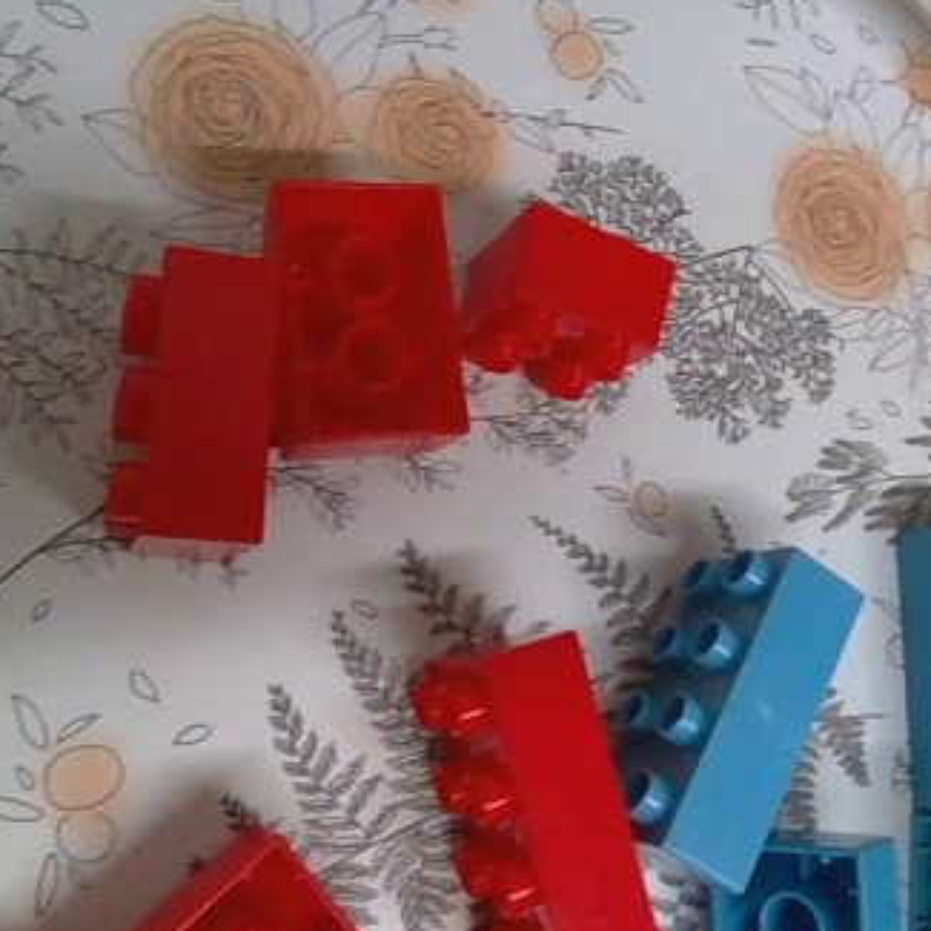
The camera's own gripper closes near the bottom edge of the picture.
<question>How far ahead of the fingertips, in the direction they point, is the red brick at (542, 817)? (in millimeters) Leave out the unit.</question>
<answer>77</answer>
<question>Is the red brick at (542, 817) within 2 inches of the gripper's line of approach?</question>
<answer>no</answer>
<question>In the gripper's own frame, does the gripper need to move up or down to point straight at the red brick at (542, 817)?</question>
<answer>down</answer>
